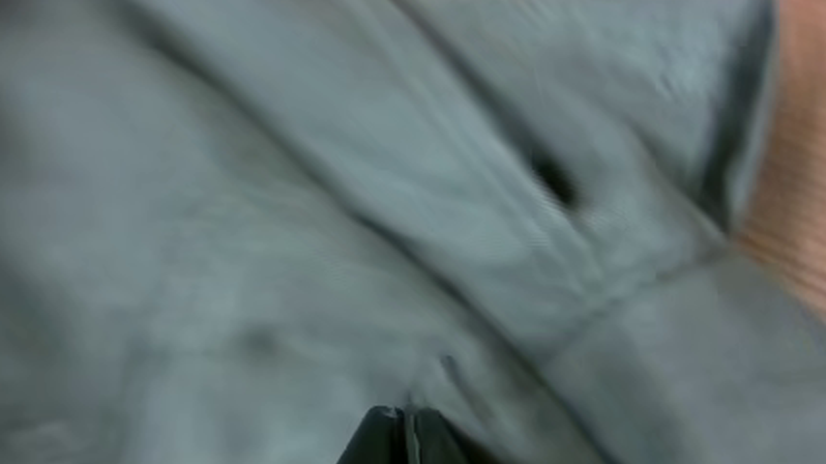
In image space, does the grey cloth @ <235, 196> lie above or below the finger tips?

above

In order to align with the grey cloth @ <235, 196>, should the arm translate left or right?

left

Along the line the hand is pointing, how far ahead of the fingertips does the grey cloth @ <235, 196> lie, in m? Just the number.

0.070

